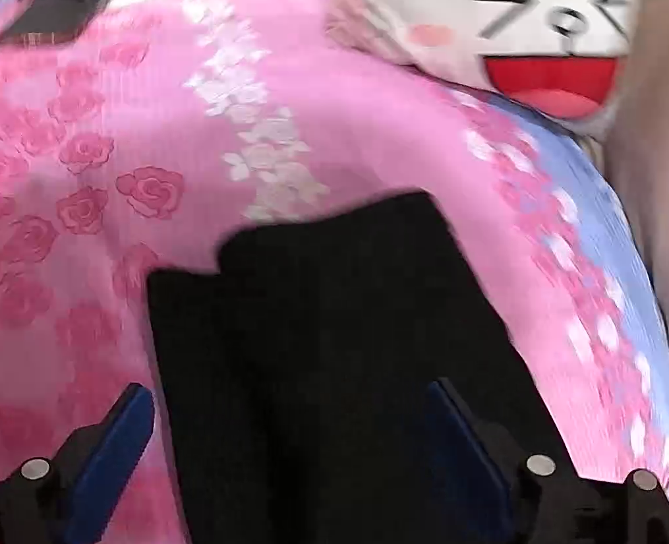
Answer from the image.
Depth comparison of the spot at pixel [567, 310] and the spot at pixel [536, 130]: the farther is the spot at pixel [536, 130].
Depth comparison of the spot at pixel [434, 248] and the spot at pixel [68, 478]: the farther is the spot at pixel [434, 248].
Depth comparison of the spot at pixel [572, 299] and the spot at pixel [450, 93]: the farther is the spot at pixel [450, 93].
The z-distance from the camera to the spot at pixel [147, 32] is 26.6cm.
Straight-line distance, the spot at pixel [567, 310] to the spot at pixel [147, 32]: 41.0cm.
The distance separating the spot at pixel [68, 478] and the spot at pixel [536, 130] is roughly 50.9cm.
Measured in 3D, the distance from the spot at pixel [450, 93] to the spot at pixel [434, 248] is 25.4cm.
